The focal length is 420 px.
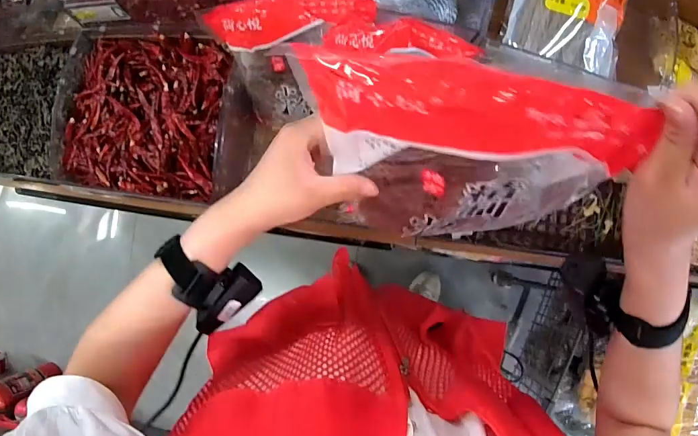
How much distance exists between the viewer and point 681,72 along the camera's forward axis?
21.55 inches

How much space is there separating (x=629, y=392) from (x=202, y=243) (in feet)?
1.17

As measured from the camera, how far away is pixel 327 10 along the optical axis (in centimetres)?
44.1

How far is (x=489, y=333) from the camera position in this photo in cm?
49.0

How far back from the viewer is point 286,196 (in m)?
0.31

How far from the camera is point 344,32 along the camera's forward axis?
1.487 feet

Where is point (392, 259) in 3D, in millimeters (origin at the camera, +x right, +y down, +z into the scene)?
(147, 141, 1415)

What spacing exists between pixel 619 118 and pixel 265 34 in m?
0.42

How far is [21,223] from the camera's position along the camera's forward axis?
1398mm

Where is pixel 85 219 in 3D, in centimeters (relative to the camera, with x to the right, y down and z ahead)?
(-101.4, 0.2, 135.7)

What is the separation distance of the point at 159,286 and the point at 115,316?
0.05 metres

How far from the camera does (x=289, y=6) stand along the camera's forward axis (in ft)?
1.41

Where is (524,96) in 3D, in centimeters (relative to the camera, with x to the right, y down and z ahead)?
(7.8, -5.5, 16.9)

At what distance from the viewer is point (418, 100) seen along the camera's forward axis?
0.19 metres

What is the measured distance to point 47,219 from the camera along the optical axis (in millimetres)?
1367

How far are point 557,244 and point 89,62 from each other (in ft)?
2.99
